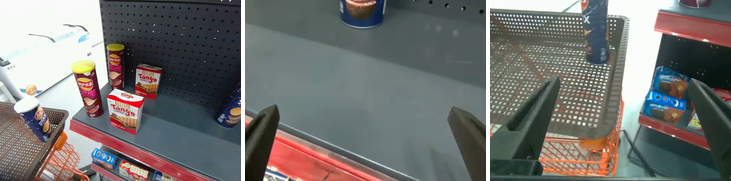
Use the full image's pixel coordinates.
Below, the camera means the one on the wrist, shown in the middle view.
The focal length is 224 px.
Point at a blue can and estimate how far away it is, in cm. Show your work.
Location: (363, 11)
Opposite edges: (340, 13), (384, 13)
Apparent span = 384 - 340 = 44 px
Physical span ≈ 5.6 cm
Depth = focal length · physical span / apparent span = 224 · 5.6 / 44 = 28.5 cm
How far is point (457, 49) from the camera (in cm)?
26.1
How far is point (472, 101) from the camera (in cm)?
21.1
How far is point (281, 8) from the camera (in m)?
0.33
